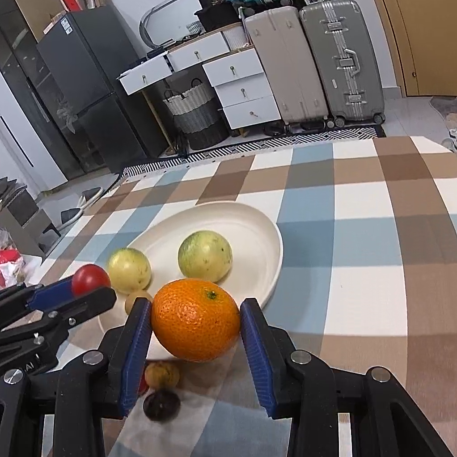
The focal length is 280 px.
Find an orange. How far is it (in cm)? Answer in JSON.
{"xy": [196, 315], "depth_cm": 10.8}
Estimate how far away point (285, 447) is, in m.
0.127
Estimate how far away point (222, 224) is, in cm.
31.3
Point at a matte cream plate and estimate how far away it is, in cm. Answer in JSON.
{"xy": [253, 237], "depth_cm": 27.8}
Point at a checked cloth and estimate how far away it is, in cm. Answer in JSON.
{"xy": [399, 271], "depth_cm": 17.8}
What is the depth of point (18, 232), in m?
1.199
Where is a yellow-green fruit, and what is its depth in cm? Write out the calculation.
Pixel: (205, 251)
Endpoints: (178, 250), (232, 260)
Span in the image = √((232 − 178)² + (260 − 250)²) = 55 px
Real span ≈ 4.8 cm
Distance = focal length × real span / span in the image = 280 × 4.8 / 55 = 24.4 cm
